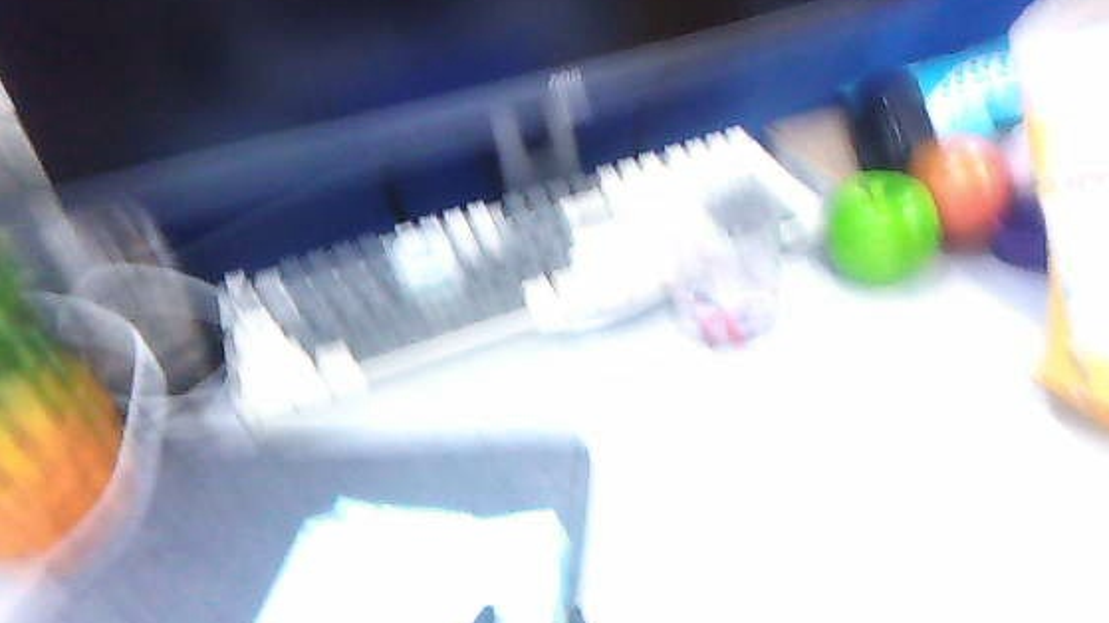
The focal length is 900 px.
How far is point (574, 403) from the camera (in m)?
0.589
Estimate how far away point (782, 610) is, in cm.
43.8
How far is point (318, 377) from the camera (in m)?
0.593
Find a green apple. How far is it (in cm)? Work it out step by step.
Location: (885, 225)
Endpoints: (828, 227), (939, 227)
Apparent span = 939 - 828 = 111 px
Real span ≈ 7.7 cm
Distance from the camera = focal length · real span / apparent span = 900 · 7.7 / 111 = 62.4 cm
